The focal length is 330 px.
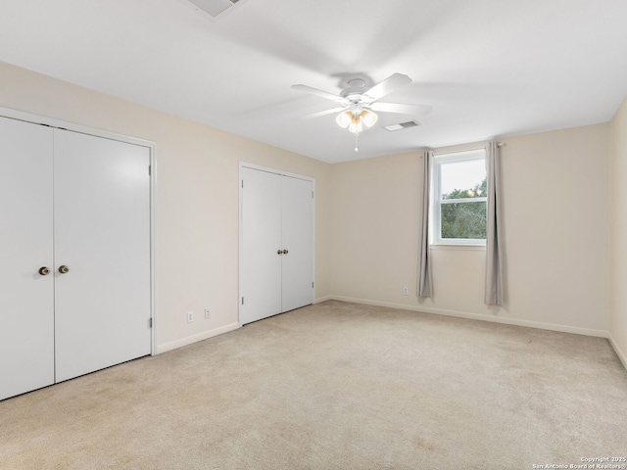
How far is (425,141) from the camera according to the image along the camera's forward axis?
4656 mm

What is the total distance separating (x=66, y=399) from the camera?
246 cm

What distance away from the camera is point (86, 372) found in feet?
9.52

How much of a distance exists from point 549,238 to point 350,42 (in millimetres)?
3602

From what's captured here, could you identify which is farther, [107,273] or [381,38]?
[107,273]

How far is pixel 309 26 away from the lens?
81.2 inches

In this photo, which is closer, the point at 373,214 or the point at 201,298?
the point at 201,298

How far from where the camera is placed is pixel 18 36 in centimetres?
216

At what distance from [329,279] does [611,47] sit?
186 inches

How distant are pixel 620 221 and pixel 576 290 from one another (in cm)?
111

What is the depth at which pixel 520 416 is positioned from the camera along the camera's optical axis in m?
2.21

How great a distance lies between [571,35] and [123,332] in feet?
13.9

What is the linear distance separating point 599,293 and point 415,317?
2136 millimetres

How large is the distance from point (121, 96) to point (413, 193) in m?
4.00

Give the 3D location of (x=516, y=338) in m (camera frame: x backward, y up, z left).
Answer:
(-3.85, -1.19, -2.34)

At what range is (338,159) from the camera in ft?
18.8

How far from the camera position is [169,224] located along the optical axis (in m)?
3.56

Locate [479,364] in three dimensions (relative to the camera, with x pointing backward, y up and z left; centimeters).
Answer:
(-310, -121, -154)

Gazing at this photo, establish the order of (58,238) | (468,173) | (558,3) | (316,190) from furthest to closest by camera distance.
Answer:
(316,190) > (468,173) > (58,238) > (558,3)

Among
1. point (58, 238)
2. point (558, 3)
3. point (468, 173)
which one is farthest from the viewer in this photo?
point (468, 173)

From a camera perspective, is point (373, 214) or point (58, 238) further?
point (373, 214)

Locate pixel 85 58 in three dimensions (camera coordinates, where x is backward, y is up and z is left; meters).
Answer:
(-2.43, 1.29, 1.66)

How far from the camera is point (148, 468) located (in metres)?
1.73
